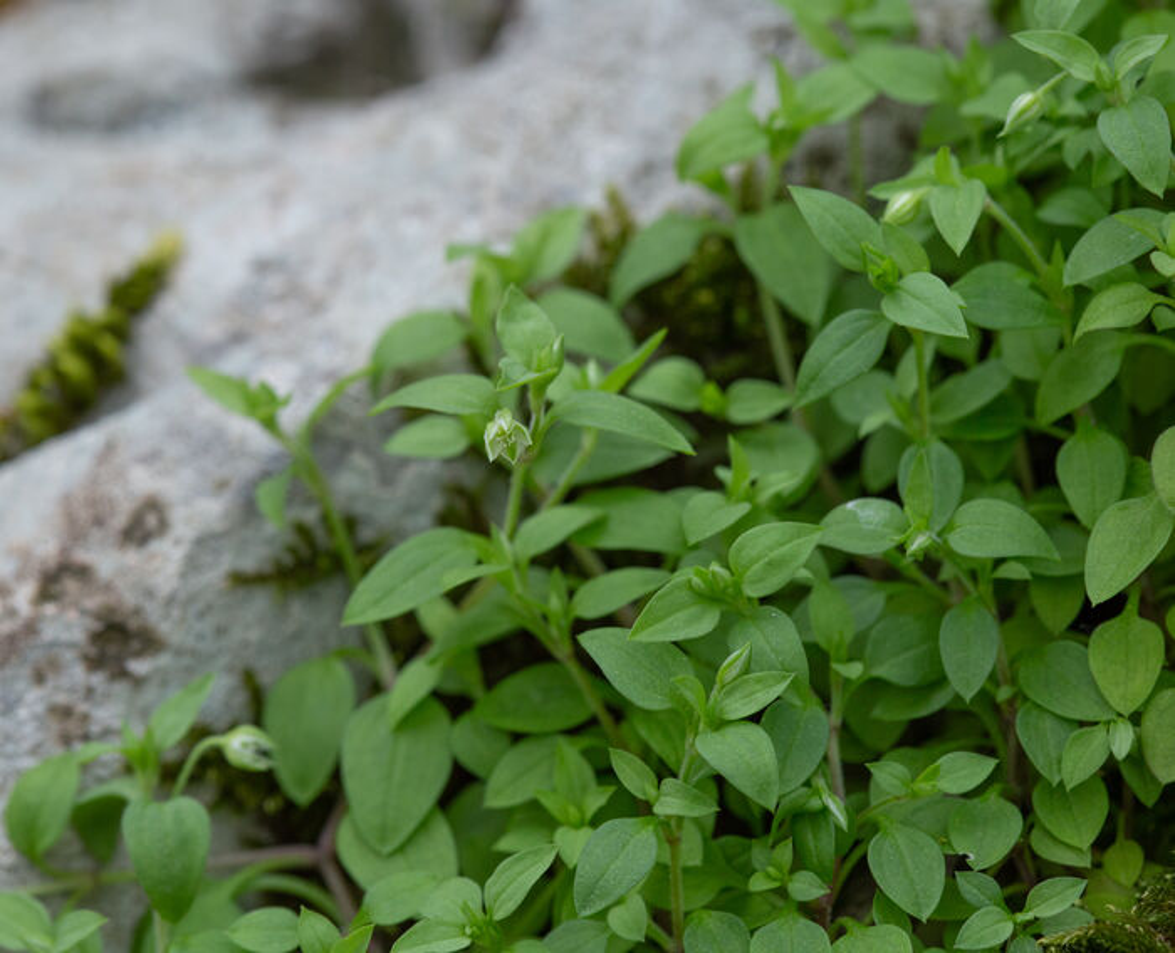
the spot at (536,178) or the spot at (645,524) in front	the spot at (645,524)
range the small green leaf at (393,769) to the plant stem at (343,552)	39 millimeters
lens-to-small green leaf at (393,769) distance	270 millimeters
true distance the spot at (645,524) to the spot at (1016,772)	64 millimeters
